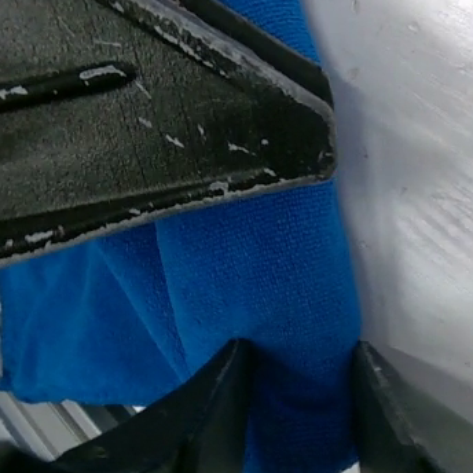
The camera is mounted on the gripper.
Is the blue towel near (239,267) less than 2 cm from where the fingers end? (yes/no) no
